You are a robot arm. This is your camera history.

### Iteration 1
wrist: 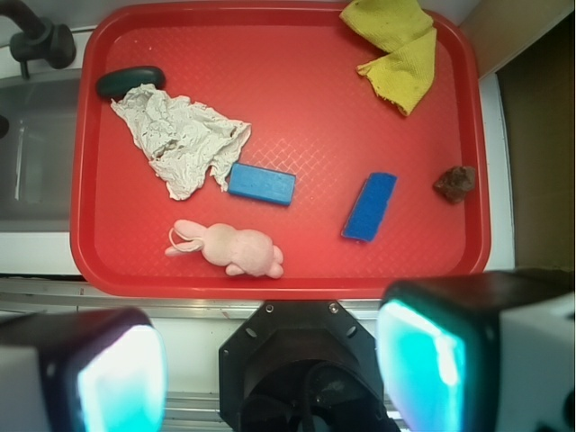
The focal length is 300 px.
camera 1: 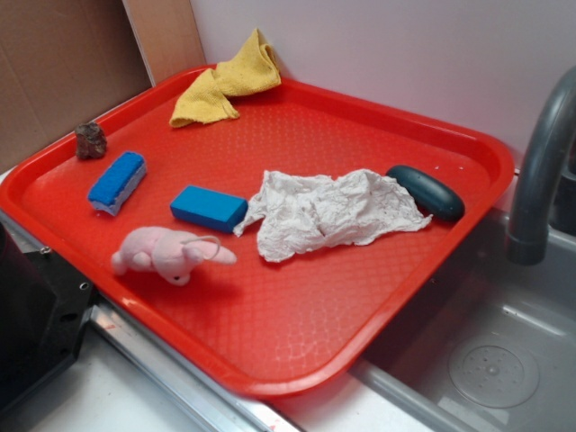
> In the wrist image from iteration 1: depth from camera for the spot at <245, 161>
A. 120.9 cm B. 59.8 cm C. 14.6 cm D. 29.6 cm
D

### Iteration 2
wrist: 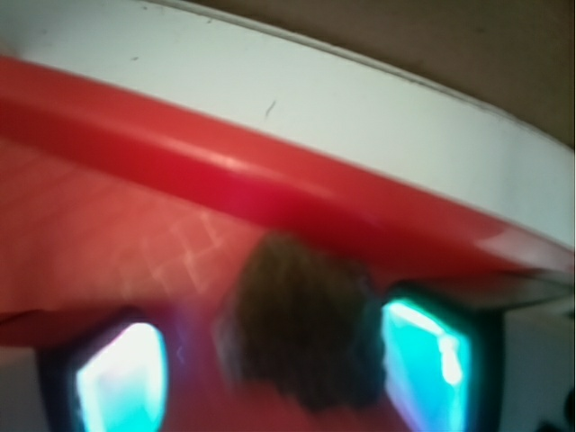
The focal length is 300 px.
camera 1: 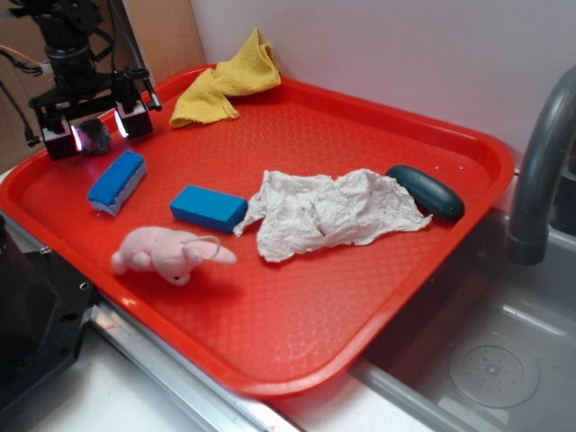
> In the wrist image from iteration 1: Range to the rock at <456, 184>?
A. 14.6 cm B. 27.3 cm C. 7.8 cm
B
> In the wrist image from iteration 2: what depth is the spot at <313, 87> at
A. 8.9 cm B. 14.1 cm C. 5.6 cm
A
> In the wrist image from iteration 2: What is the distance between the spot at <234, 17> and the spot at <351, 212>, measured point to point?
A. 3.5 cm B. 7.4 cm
B
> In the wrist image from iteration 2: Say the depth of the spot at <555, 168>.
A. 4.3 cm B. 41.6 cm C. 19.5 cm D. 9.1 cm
D
